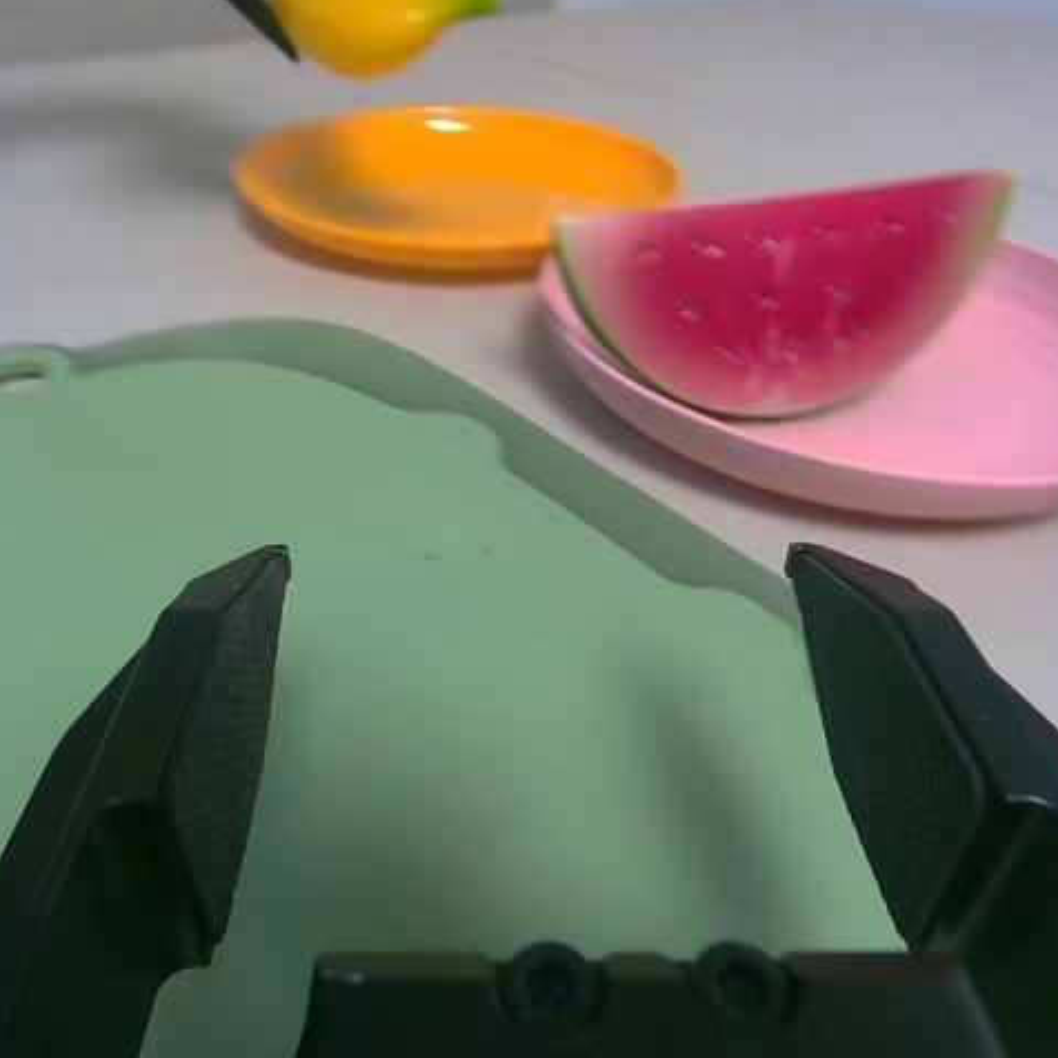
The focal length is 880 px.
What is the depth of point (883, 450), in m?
0.244
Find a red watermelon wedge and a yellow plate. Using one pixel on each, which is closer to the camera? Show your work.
Red watermelon wedge: pixel (767, 307), depth ~ 24.1 cm
Yellow plate: pixel (430, 190), depth ~ 43.4 cm
Comparison: 24.1 < 43.4
Closer to the camera: red watermelon wedge
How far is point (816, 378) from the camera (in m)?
0.248
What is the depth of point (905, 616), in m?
0.100
